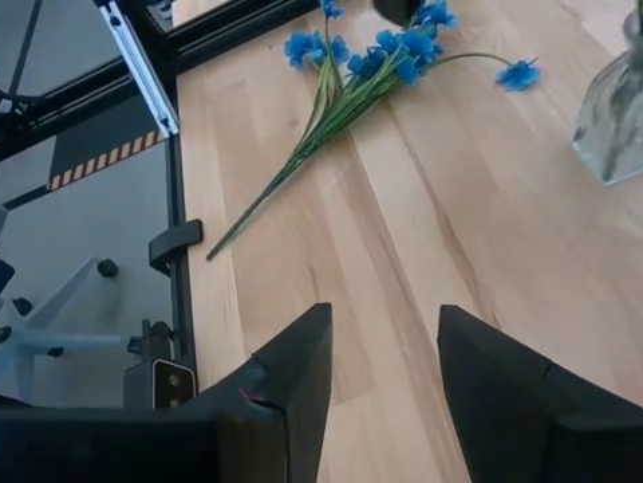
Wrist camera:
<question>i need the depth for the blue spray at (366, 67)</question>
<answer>about 16.3 inches</answer>
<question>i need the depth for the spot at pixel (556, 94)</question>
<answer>about 14.0 inches</answer>
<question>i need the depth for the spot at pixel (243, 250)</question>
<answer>about 15.6 inches</answer>
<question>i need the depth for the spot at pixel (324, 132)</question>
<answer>about 16.0 inches</answer>
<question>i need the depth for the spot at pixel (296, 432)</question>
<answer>about 2.4 inches</answer>
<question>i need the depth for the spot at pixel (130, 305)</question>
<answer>about 60.2 inches</answer>
